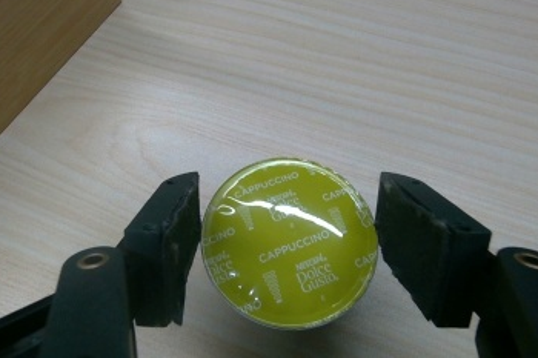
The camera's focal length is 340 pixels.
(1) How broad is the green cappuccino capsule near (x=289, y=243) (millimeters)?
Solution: 45 mm.
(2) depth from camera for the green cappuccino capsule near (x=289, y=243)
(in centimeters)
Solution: 8.5 cm.
